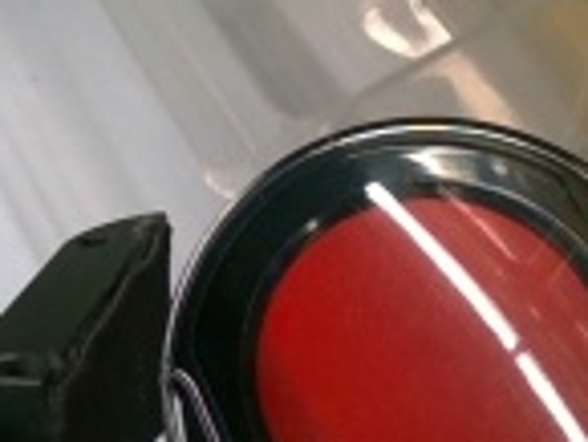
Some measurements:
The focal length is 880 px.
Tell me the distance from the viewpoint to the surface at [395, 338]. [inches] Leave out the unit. 3
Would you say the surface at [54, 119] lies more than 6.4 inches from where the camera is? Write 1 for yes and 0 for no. 1
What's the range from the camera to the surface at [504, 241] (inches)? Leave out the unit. 4
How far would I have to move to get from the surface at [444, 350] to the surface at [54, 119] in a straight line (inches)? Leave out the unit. 8
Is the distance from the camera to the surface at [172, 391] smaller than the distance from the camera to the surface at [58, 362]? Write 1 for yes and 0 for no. 0
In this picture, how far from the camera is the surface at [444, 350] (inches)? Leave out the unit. 3
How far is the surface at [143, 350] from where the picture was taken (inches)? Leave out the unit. 3
